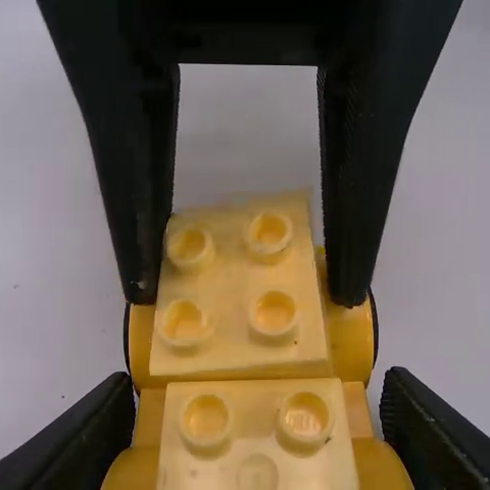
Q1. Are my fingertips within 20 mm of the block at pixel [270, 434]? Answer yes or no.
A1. no

